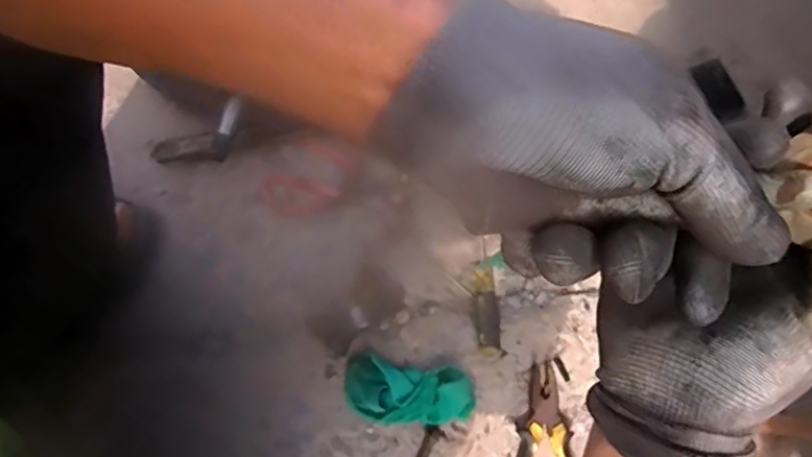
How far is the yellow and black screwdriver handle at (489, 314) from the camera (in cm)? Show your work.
Endpoints: (480, 262), (489, 354)
True span ≈ 10.8 cm
Span in pixels = √((489 - 480)² + (354 - 262)²) = 92 px
Focal length ≈ 590 px
Distance = focal length × true span / span in pixels = 590 × 10.8 / 92 = 69.3 cm
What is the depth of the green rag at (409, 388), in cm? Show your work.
Endpoints: (344, 381), (475, 405)
True span ≈ 14.9 cm
Span in pixels = √((475 - 344)² + (405 - 381)²) = 133 px
Distance = focal length × true span / span in pixels = 590 × 14.9 / 133 = 66.1 cm
